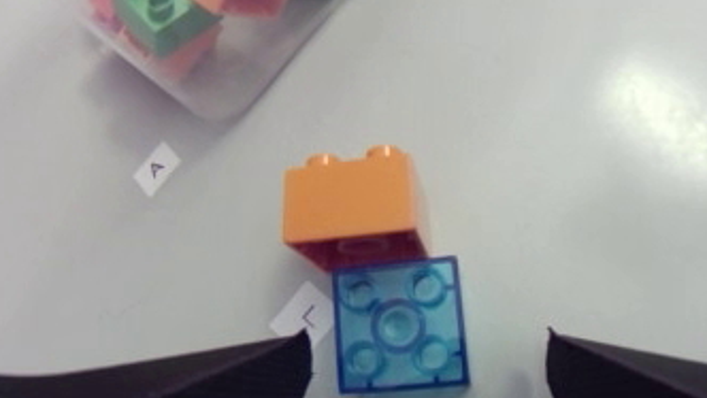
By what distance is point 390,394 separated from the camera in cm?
12.2

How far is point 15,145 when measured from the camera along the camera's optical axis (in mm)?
212

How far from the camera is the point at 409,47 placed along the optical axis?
0.530 feet

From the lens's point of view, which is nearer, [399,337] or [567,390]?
[567,390]

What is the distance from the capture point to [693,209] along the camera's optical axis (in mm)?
116

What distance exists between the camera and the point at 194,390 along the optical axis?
6.5cm

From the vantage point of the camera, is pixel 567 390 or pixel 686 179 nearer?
pixel 567 390

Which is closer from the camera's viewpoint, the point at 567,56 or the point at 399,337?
the point at 399,337

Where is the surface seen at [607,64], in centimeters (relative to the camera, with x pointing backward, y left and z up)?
(-14.0, -8.3, 4.6)

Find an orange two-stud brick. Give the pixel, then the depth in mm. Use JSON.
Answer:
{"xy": [352, 211], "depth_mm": 110}

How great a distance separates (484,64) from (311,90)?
59 millimetres

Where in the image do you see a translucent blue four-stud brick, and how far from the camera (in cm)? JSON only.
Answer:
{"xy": [401, 326], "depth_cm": 11.0}

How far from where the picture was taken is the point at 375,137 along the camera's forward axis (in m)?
0.152

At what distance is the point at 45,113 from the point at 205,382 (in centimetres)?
21.2

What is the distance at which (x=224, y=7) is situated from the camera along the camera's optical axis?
0.131 meters

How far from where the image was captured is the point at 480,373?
11.8 centimetres

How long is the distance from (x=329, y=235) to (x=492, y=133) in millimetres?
64

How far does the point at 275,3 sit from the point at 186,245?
0.085m

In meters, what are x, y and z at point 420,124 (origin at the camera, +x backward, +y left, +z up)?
(-0.149, -0.021, 0.023)
